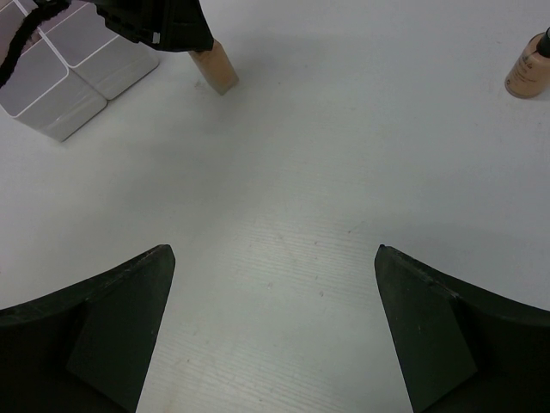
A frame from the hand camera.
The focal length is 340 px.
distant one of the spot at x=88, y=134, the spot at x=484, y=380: The spot at x=88, y=134.
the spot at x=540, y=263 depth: 0.296 metres.
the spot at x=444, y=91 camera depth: 0.362 metres.
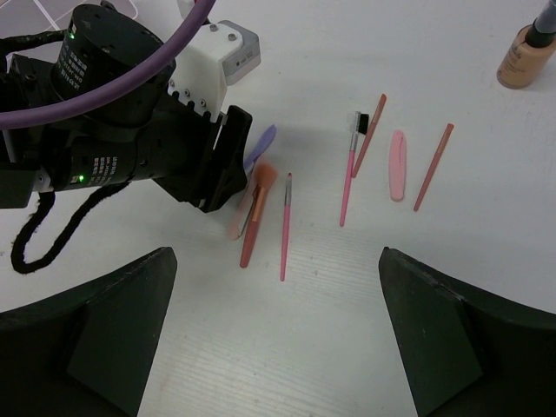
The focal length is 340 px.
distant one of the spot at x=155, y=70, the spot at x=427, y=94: The spot at x=427, y=94.
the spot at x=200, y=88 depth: 0.265 metres.
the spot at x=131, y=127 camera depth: 0.210 metres.
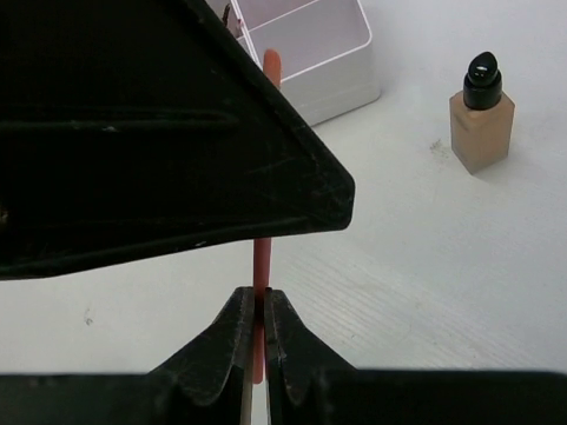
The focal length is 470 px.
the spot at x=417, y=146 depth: 0.402 metres.
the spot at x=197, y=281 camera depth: 0.413 metres.
